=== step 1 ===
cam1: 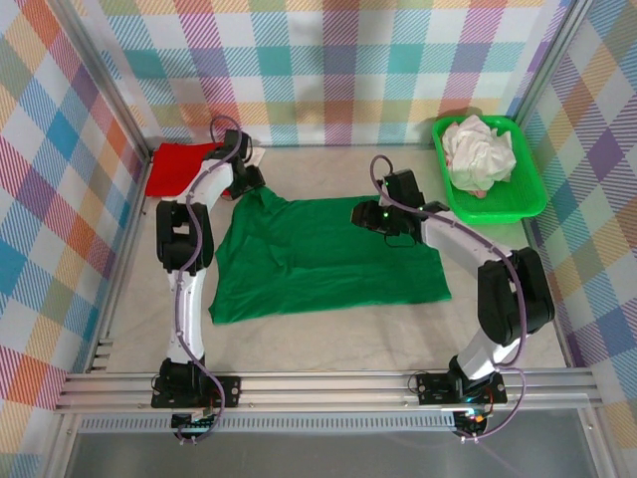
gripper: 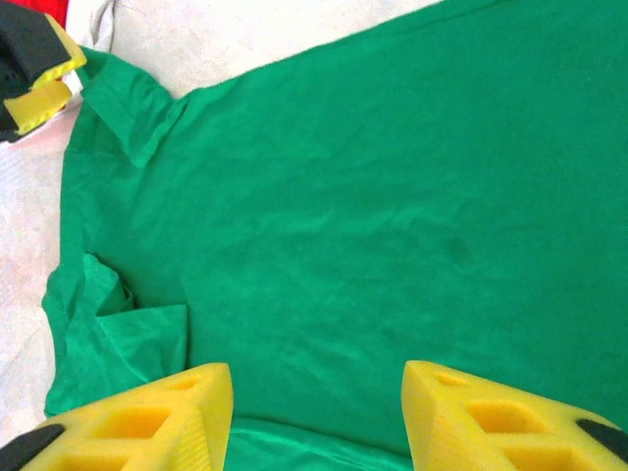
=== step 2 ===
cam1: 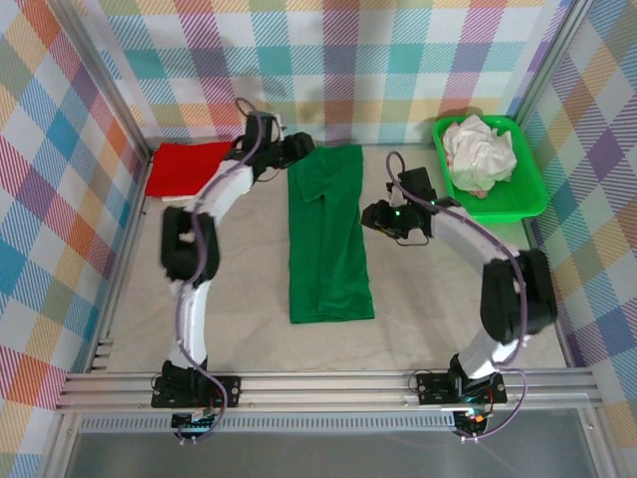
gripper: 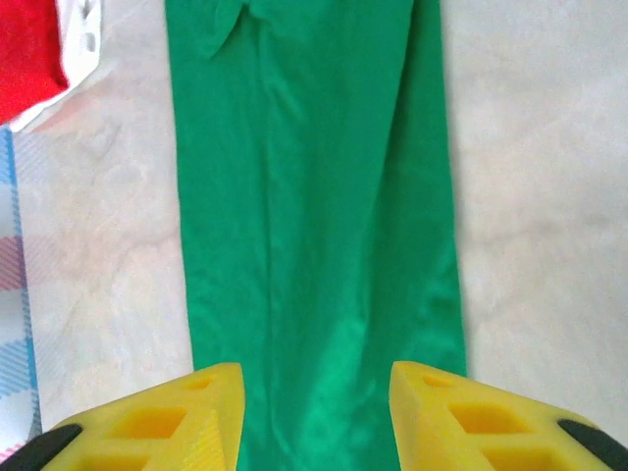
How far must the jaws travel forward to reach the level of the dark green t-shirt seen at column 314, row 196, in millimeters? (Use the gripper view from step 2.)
Approx. 146 mm
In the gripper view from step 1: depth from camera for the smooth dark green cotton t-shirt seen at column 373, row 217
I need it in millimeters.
Approx. 211 mm
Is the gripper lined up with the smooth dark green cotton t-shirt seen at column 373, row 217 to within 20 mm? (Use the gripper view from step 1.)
No
